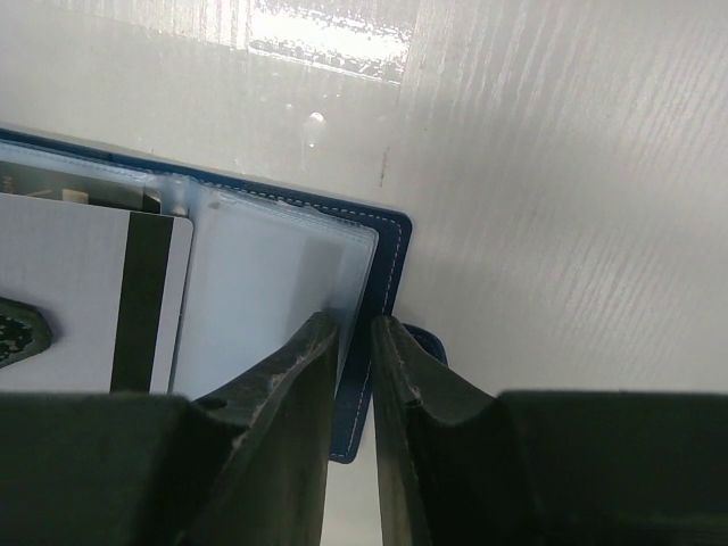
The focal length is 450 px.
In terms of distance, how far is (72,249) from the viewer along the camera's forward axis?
149 millimetres

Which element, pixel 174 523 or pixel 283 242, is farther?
pixel 283 242

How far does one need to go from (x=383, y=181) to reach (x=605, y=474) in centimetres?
13.1

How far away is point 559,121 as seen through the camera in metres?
0.146

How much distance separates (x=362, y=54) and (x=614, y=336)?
13.9 centimetres

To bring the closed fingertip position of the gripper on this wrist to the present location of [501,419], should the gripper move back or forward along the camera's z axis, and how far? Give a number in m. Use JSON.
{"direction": "back", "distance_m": 0.116}

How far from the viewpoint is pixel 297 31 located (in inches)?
5.40

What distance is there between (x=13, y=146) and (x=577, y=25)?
0.612 feet

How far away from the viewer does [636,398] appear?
34 millimetres

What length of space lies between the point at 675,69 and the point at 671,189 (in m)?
0.039

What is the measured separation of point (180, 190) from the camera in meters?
0.147

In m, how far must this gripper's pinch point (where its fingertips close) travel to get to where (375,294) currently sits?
0.017

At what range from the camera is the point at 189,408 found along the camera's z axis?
0.110ft

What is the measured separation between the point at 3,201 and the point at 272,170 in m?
0.089

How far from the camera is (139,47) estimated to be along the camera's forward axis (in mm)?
139

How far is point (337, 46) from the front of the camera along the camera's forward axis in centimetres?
13.9

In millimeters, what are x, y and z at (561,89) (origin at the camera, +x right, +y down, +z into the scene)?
(64, -59, 143)

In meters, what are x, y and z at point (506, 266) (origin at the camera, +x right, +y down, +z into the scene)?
(0.052, -0.002, 0.163)

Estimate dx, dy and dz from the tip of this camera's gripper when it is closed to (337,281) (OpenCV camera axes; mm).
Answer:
(-7, -16, 5)

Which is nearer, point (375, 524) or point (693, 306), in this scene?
point (693, 306)

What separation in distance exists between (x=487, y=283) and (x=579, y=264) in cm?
3.4

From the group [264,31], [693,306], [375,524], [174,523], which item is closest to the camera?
[174,523]

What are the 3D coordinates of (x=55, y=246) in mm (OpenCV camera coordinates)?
(-105, -9, 149)

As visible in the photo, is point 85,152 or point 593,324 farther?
point 593,324

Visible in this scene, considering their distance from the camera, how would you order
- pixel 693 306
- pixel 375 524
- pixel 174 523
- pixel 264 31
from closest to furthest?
1. pixel 174 523
2. pixel 264 31
3. pixel 693 306
4. pixel 375 524

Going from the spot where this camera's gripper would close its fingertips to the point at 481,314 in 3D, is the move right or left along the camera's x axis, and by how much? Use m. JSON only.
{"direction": "right", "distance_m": 0.047}

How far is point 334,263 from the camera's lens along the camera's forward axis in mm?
152
